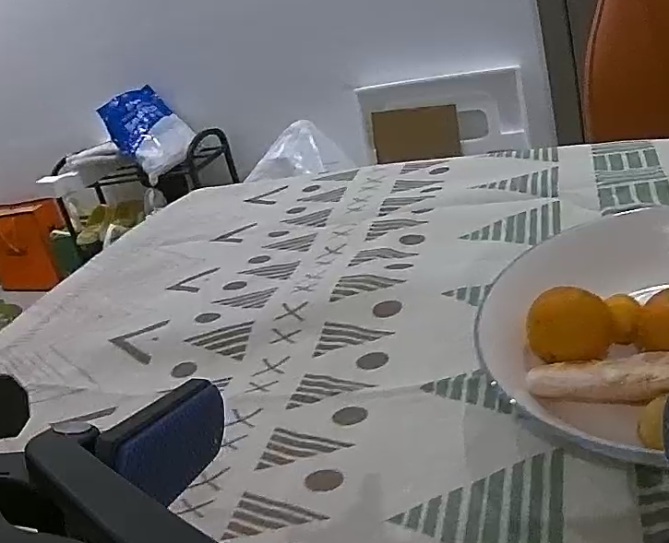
(1) distance from camera to pixel (412,531), in mm?
Solution: 274 mm
(2) At what distance from the camera does pixel (1,88) appear, in mm?
Solution: 2454 mm
(3) i need the depth for pixel (273,437)
(Unit: mm)
Solution: 357 mm
(4) What's the straight distance from pixel (634,447) over to pixel (273,437), in mm?
Solution: 187 mm
(5) Range to pixel (112,300), in mm?
Solution: 560 mm
(6) Which is nearer in depth, pixel (37,378) or pixel (634,447)?
Solution: Pixel (634,447)
(7) Depth reading at pixel (307,98), in mm?
Solution: 2026 mm
